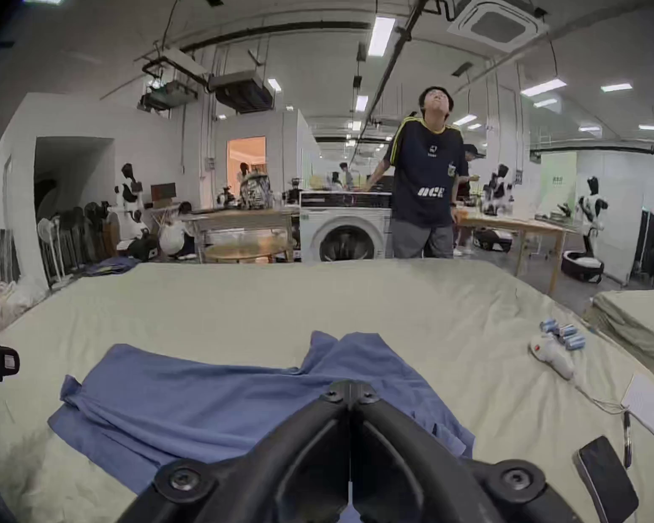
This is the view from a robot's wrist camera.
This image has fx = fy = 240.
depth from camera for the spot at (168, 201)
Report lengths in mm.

Approximately 4490 mm

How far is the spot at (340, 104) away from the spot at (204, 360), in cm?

Approximately 870.8 cm

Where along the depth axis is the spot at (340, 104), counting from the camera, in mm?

Approximately 7094 mm

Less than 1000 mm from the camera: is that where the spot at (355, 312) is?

Yes

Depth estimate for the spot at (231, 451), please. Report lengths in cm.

Approximately 23.4 cm

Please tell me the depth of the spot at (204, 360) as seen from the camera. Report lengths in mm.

Approximately 404 mm

